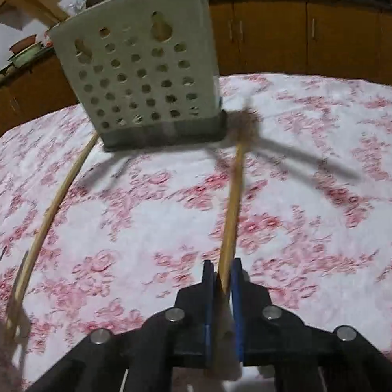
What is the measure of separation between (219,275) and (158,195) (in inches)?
3.21

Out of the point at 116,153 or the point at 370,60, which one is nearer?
the point at 116,153

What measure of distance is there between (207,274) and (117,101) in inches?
6.64

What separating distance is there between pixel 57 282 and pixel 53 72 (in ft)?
5.96

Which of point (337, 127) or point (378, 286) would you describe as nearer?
point (378, 286)

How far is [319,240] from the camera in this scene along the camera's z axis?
0.421ft

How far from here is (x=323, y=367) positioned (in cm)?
5.8

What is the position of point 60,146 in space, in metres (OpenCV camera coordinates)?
(-0.184, -0.069, 0.288)

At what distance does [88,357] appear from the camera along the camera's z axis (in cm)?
5.7

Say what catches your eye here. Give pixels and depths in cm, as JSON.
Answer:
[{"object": "perforated grey chopstick holder", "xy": [141, 77], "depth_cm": 17.6}, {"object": "red-flowered white cloth", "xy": [361, 203], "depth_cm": 13.7}, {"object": "slim pale wooden chopstick", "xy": [233, 203], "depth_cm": 16.0}]

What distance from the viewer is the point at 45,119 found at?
396 millimetres

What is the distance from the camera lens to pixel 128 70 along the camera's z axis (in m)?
0.17

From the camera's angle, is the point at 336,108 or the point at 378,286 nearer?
the point at 378,286

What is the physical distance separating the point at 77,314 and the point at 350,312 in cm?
16.0

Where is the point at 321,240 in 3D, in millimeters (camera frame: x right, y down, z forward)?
(74, 26, 128)

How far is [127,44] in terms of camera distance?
15.3 centimetres

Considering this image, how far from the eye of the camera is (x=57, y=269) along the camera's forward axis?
154 millimetres

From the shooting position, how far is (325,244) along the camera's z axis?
0.13m
